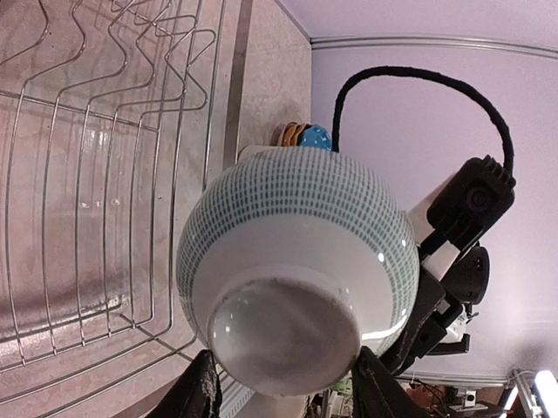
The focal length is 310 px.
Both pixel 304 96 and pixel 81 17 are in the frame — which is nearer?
pixel 81 17

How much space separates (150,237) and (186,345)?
0.15 metres

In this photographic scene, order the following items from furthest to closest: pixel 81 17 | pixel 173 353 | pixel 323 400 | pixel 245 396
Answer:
pixel 323 400 → pixel 245 396 → pixel 173 353 → pixel 81 17

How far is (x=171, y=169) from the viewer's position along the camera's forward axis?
13.48 inches

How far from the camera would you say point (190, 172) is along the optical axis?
14.75 inches

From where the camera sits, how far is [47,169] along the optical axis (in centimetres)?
19.7

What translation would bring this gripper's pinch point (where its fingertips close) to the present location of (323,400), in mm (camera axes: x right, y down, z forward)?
(215, 904, 1239)

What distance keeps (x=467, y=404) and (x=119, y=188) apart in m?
1.10

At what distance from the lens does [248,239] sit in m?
0.09

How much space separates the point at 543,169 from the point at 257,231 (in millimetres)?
930

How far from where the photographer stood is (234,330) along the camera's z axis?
0.268 ft

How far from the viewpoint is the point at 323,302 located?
0.08m

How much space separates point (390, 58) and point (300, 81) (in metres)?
0.30

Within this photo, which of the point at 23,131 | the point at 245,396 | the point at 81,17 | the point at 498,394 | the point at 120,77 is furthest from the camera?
the point at 498,394

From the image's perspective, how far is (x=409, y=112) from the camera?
776 millimetres

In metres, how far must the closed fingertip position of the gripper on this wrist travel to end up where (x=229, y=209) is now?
0.05

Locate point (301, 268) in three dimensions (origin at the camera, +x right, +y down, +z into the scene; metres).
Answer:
(0.006, 0.016, 0.084)

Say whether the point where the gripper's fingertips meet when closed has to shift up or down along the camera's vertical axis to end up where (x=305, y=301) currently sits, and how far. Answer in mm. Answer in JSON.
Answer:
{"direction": "up", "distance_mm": 27}

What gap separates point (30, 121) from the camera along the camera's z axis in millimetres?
177

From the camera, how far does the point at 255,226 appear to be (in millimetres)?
92

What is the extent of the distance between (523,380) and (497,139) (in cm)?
74.0

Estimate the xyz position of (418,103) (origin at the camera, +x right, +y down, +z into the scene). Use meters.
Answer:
(0.386, -0.296, 0.762)

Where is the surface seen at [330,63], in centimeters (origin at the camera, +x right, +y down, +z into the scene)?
(15.3, -44.0, 84.5)

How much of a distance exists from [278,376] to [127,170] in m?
0.27

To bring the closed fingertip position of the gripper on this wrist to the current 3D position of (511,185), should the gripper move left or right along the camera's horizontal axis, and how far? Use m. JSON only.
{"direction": "right", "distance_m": 0.124}

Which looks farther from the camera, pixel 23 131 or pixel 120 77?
pixel 120 77

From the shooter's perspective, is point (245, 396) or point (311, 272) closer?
point (311, 272)
